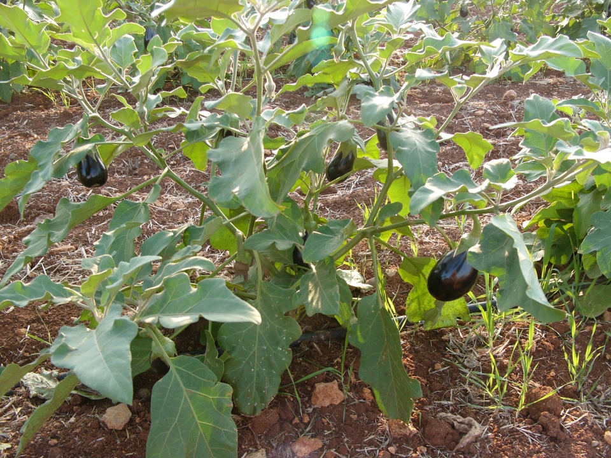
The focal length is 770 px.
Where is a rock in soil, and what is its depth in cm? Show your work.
Location: (543, 402)
Endpoints: (526, 401), (561, 404)
Size in pixels = sqrt((561 - 526)**2 + (404 - 401)**2) = 35 px
Actual size ~ 5.6 cm
Depth = focal length * actual size / size in pixels = 770 * 5.6 / 35 = 123.2 cm
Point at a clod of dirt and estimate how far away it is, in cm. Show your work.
Location: (463, 427)
Endpoints: (440, 412), (477, 439)
Size in pixels = sqrt((477 - 440)**2 + (439 - 412)**2) = 46 px
Actual size ~ 7.0 cm
Depth = focal length * actual size / size in pixels = 770 * 7.0 / 46 = 117.2 cm
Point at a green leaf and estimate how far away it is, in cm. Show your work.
Location: (259, 350)
Endpoints: (242, 412), (278, 286)
Size in pixels = sqrt((278 - 242)**2 + (412 - 286)**2) = 131 px
Actual size ~ 19.4 cm
Depth = focal length * actual size / size in pixels = 770 * 19.4 / 131 = 114.0 cm
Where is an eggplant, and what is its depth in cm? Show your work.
Location: (451, 277)
Endpoints: (433, 296), (466, 261)
Size in pixels = sqrt((466 - 433)**2 + (296 - 261)**2) = 48 px
Actual size ~ 7.0 cm
Depth = focal length * actual size / size in pixels = 770 * 7.0 / 48 = 112.3 cm
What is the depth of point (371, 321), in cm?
119.3
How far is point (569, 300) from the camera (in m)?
1.414
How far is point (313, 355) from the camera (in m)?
1.322
